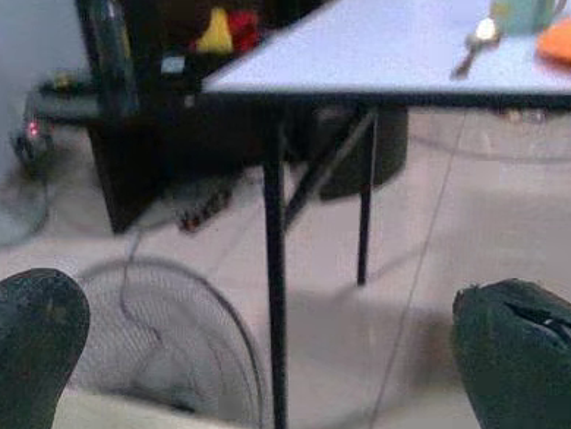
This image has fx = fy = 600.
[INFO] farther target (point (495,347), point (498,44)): point (498,44)
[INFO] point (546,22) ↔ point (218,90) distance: 16.2 inches
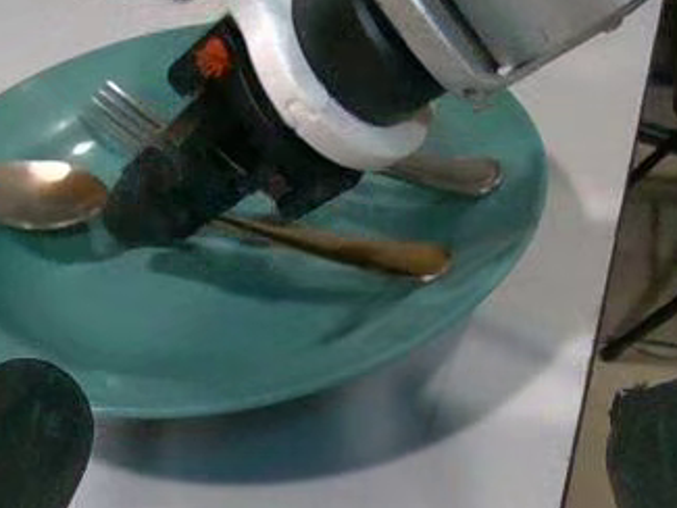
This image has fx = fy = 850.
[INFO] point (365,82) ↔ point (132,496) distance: 4.8 inches
